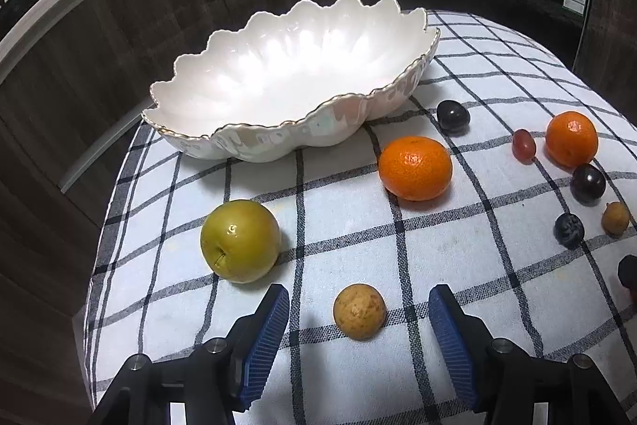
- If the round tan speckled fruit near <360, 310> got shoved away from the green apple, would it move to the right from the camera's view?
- yes
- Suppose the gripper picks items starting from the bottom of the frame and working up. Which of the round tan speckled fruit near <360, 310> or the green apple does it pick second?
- the green apple
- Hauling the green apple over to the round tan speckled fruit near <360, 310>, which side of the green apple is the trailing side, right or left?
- left
